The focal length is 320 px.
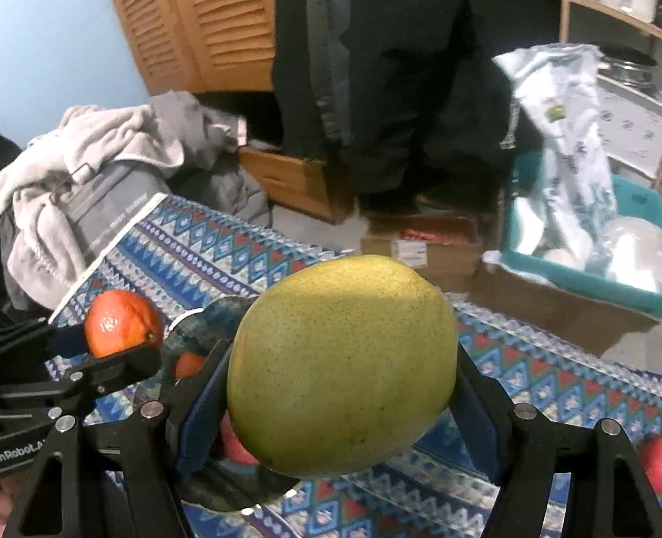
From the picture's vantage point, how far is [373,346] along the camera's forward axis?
7.4 centimetres

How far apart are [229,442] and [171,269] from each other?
0.31 m

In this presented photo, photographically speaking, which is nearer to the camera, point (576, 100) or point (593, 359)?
point (593, 359)

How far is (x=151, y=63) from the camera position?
0.80m

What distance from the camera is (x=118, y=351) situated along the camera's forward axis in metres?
0.13

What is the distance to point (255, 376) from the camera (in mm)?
79

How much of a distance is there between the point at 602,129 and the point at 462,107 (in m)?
0.31

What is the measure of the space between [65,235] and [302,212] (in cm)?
69.9

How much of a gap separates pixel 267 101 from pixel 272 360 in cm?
105.7

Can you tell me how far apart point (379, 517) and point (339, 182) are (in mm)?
782

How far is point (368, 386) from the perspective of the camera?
72 mm

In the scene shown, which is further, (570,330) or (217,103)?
(217,103)

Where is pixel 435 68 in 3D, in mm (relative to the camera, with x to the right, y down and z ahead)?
(153, -294, 393)

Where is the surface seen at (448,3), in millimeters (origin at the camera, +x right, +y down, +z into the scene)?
(161, -365, 314)

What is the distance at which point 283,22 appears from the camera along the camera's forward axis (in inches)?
17.79

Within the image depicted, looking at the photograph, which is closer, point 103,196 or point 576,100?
point 576,100

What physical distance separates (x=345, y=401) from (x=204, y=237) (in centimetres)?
46.0

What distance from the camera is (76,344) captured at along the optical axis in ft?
0.48

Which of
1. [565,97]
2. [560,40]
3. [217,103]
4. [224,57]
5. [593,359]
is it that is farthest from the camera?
[217,103]

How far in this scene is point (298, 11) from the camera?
416 mm

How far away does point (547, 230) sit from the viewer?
438 millimetres

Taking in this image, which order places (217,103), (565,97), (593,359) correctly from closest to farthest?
(593,359) → (565,97) → (217,103)

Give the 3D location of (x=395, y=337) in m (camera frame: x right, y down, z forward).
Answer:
(0.016, 0.017, 0.076)
